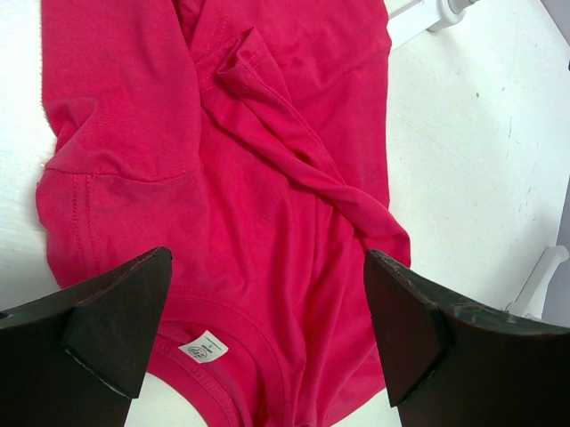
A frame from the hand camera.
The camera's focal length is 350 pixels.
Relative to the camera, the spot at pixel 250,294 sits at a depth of 30.9 centimetres.
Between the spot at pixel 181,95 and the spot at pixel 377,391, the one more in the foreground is the spot at pixel 181,95.
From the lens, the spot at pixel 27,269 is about 22.2 centimetres away.
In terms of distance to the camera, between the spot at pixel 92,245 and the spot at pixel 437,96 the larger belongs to the spot at pixel 437,96.
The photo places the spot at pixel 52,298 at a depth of 9.1 centimetres.
